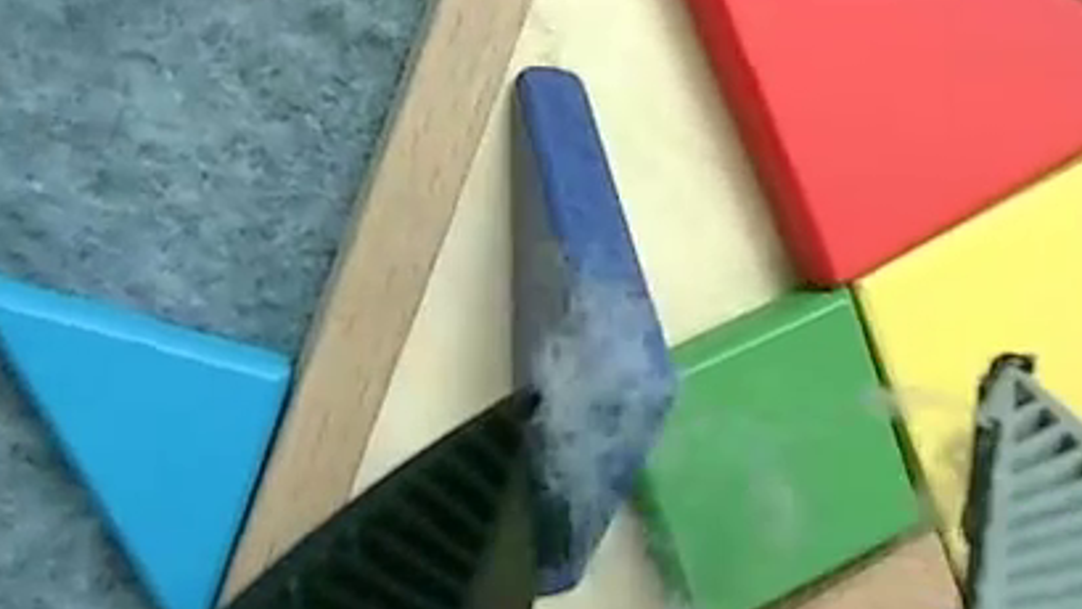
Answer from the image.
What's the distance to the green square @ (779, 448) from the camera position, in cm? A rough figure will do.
Approximately 16 cm.
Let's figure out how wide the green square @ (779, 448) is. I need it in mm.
Approximately 37 mm.
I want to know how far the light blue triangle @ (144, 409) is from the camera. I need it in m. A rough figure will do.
Approximately 0.13 m.
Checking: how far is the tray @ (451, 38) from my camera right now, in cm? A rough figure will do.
Approximately 14 cm.
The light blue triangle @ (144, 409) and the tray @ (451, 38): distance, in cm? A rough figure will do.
Approximately 5 cm.
